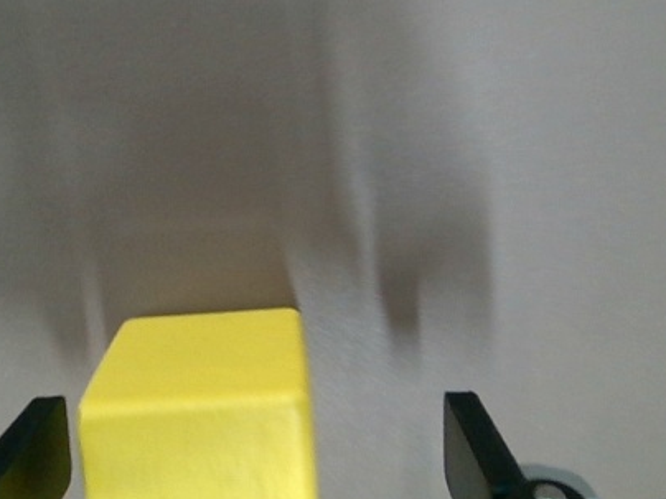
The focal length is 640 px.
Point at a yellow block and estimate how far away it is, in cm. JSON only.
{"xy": [200, 437], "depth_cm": 12.0}
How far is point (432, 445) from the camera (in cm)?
18.0
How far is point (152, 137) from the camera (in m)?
0.161
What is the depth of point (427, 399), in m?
0.178
